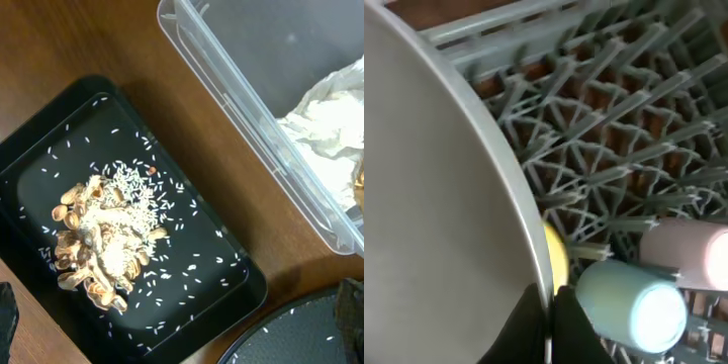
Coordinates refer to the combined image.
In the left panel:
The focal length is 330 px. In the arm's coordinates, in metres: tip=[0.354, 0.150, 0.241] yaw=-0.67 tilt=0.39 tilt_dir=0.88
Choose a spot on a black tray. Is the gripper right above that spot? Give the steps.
Black tray: pixel (16, 186)
Where the gripper would land: (175, 199)
Gap right in the image ~ -0.164 m
Gap up in the image ~ 0.012 m
Image right, in the arm's axes = (cos(yaw), sin(yaw)) = (cos(-0.67), sin(-0.67)) = (0.784, -0.621)
Image up, in the arm's axes = (-sin(yaw), cos(yaw)) = (0.621, 0.784)
Move = gap right * image right + gap up * image up = -0.164 * (0.784, -0.621) + 0.012 * (0.621, 0.784) = (-0.121, 0.111) m
Goal = tip + move = (0.354, 0.150) + (-0.121, 0.111) = (0.233, 0.261) m
Length of the move = sqrt((-0.121)**2 + 0.111**2) = 0.164 m
Lined up (within 0.02 m)? 0.164 >= 0.02, so no
